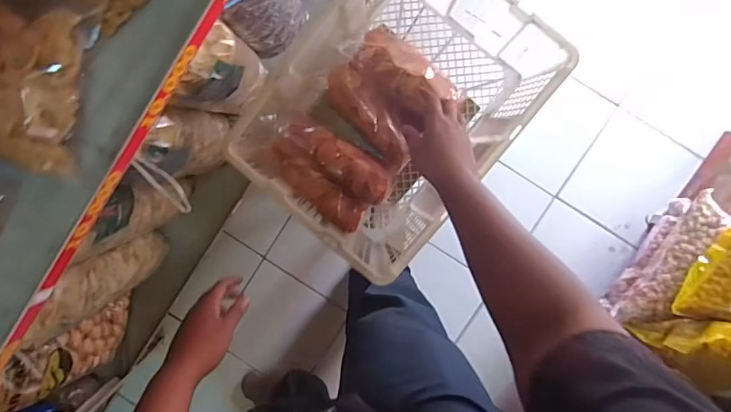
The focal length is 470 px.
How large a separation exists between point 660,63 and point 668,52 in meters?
0.039

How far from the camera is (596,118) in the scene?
1.281 m

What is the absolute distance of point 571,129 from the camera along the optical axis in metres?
1.304

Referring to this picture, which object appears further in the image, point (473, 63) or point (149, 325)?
point (149, 325)

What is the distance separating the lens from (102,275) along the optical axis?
85.5cm

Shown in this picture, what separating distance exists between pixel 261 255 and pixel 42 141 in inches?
37.71

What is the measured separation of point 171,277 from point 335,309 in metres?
0.466

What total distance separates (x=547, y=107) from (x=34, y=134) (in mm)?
1234

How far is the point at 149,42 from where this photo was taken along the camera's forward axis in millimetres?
424

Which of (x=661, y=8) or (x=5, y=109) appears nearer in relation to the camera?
(x=5, y=109)

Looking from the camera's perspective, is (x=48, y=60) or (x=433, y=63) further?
(x=433, y=63)

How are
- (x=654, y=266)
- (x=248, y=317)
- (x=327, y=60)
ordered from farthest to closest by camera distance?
(x=248, y=317), (x=654, y=266), (x=327, y=60)

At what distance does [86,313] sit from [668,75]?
168.6cm

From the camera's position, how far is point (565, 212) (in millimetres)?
1334

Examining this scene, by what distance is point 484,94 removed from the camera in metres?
0.872

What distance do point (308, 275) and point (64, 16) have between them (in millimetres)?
1039

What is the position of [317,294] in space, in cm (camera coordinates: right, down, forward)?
(-14.3, 25.3, 135.8)

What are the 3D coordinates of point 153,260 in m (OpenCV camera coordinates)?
(-0.482, 0.123, 1.031)

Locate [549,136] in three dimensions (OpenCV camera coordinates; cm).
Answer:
(50.2, -19.4, 132.0)

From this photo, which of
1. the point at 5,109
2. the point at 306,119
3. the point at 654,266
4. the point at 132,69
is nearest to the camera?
the point at 5,109

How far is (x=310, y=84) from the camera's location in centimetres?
81.3

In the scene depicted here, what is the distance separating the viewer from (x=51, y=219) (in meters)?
0.435

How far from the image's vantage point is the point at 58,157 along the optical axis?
404 mm
